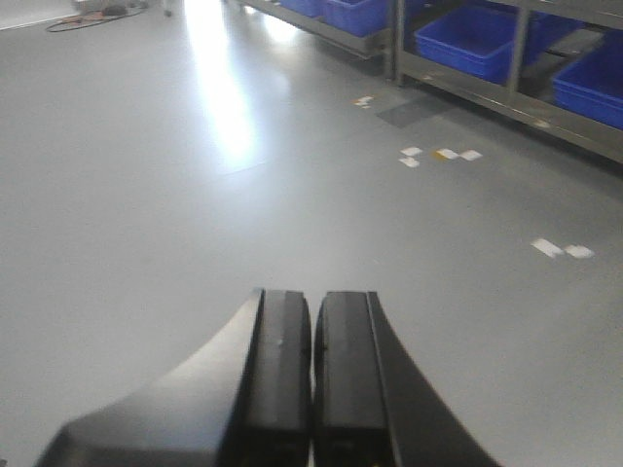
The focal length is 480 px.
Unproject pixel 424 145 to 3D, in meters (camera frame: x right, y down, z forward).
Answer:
(0.513, -0.275, 1.981)

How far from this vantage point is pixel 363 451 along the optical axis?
0.077 meters

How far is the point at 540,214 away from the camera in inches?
61.10

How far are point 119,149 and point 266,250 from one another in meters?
1.004

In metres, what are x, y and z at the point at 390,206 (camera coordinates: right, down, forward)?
(0.317, -0.019, 1.682)

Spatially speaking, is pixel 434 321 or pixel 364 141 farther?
pixel 364 141

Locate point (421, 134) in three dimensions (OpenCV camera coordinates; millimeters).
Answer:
(514, -330, 2052)

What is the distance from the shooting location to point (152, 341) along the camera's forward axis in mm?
1284

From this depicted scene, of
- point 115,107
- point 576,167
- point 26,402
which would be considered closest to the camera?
point 26,402

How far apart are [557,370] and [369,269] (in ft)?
1.765

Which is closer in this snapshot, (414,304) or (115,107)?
(414,304)

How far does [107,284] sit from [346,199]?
0.841 m

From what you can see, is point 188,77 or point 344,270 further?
point 188,77

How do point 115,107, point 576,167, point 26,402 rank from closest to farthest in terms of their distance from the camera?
point 26,402 < point 576,167 < point 115,107

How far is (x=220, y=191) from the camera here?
1.837 m

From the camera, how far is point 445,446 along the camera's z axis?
0.074 m

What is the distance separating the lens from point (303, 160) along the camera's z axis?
1.974 m

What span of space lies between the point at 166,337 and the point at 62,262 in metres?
0.523

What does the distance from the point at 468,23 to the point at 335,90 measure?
0.686m

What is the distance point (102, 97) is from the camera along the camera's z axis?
261.8 cm

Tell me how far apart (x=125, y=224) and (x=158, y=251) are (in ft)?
0.723

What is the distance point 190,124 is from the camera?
2.339 metres

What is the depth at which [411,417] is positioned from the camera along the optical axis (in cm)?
8.0
